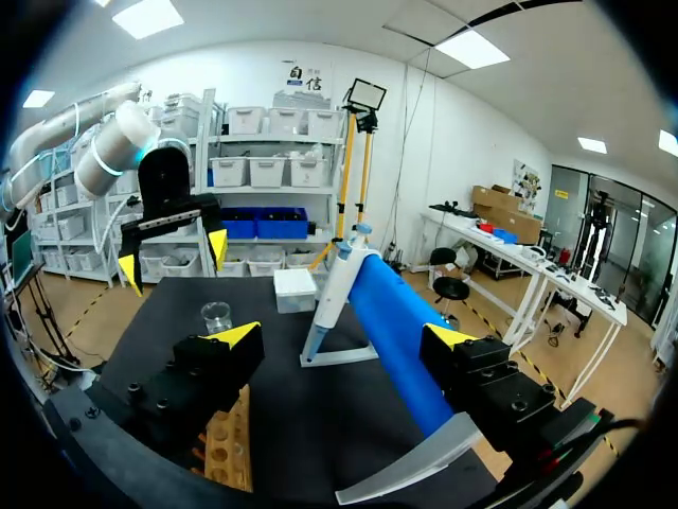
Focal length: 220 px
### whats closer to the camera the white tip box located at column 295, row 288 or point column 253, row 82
The white tip box located at column 295, row 288.

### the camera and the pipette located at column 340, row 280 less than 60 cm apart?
Yes.

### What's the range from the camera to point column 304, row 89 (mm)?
1874 mm.

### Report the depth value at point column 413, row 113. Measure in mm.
2258 mm.

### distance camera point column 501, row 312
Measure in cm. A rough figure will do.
185 cm.

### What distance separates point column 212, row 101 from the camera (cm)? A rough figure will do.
126 cm.

